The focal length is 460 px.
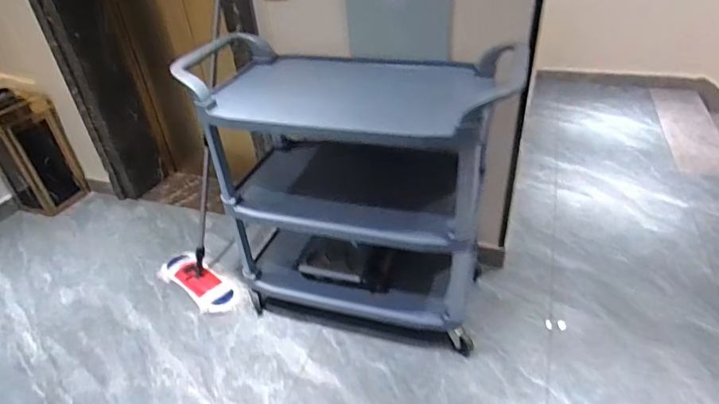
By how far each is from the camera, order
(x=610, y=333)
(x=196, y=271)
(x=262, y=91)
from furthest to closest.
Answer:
(x=196, y=271) > (x=610, y=333) > (x=262, y=91)

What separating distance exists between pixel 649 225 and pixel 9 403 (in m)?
2.808

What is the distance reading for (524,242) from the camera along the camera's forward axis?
2156 mm

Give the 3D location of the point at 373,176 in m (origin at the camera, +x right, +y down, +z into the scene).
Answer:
(0.049, -0.087, 1.606)

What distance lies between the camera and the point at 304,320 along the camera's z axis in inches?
72.34

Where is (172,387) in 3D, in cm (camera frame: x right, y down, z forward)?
(-67.0, 66.4, 164.4)

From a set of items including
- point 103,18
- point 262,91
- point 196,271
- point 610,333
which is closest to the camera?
point 262,91

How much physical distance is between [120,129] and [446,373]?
2.152m

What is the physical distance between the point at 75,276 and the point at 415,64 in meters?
1.882

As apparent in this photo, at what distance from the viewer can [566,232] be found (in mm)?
2206

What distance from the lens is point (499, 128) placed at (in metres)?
1.708

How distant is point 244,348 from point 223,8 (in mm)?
1296

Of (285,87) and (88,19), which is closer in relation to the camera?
(285,87)

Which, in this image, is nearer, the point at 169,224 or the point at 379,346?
the point at 379,346

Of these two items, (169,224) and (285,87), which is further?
(169,224)

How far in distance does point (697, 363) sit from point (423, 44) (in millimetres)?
1451

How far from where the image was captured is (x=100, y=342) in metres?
1.835

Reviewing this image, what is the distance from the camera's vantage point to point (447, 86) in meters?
1.485

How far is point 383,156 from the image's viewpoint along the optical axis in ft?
5.281

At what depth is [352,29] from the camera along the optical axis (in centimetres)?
162.8

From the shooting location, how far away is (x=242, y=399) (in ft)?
5.170

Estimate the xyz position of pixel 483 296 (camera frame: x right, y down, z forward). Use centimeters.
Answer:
(51.3, 38.8, 189.6)

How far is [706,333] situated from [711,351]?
0.084 m
